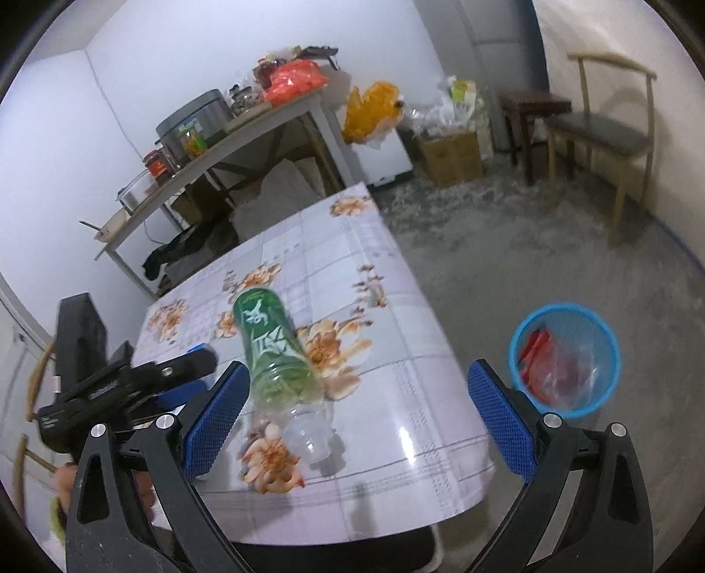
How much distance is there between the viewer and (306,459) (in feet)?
0.639

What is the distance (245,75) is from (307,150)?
0.678 m

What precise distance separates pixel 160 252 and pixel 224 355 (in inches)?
42.08

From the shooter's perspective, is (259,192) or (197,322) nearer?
(197,322)

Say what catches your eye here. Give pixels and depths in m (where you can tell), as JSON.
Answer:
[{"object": "wooden chair", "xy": [604, 128]}, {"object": "cluttered shelf table", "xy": [229, 132], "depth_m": 0.609}, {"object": "dark stool", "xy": [526, 108], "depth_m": 0.794}, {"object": "cardboard box", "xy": [452, 159], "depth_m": 1.204}, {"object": "blue trash basket", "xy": [566, 359], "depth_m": 0.467}]

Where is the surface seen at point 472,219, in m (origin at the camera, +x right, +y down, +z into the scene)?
(0.497, -0.313, 1.093)

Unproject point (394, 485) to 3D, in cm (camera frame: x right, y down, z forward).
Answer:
(2.7, 14.5, 16.4)

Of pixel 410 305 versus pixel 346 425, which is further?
pixel 410 305

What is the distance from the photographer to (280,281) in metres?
0.406

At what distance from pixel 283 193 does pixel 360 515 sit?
137.3 cm

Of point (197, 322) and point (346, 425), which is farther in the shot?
point (197, 322)

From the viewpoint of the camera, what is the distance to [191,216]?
148.7 centimetres

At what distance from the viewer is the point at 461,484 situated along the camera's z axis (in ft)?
0.491

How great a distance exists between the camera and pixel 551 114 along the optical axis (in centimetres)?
77.2

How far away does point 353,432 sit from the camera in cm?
20.7

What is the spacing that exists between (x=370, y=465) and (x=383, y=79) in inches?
84.11

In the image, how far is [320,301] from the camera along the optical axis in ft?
1.105

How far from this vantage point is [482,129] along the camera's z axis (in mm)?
1322
